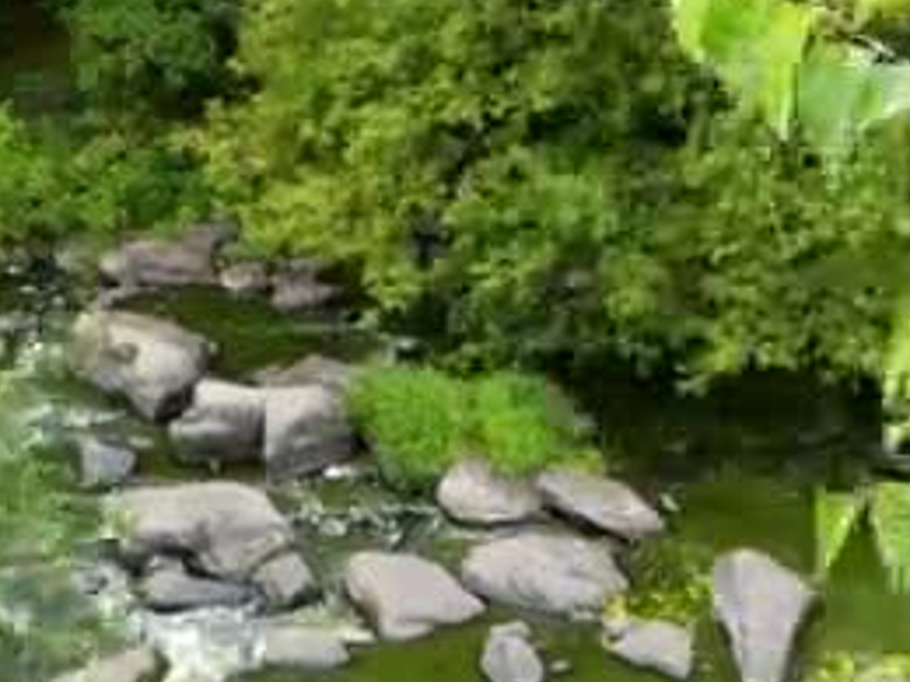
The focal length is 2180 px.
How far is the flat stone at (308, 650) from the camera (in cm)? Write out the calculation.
Endpoints: (256, 647), (350, 650)
Physical span ≈ 38.7 cm
Span in the image = sqrt((350 - 256)^2 + (650 - 647)^2) = 94 px
Depth = focal length * physical span / span in the image = 2180 * 38.7 / 94 = 897.5 cm
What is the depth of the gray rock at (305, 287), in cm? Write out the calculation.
Endpoints: (270, 288), (342, 288)
Physical span ≈ 40.8 cm
Span in the image = 342 - 270 = 72 px
Depth = focal length * physical span / span in the image = 2180 * 40.8 / 72 = 1235.3 cm
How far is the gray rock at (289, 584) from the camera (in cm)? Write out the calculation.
Endpoints: (257, 595), (312, 568)
Physical span ≈ 26.4 cm
Span in the image = sqrt((312 - 257)^2 + (595 - 568)^2) = 61 px
Depth = focal length * physical span / span in the image = 2180 * 26.4 / 61 = 943.5 cm
